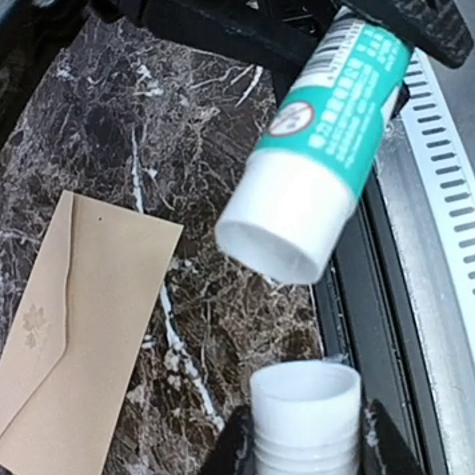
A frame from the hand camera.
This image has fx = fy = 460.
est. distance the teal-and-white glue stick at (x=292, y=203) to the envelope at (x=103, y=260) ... 268 mm.
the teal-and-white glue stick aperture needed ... 21 mm.
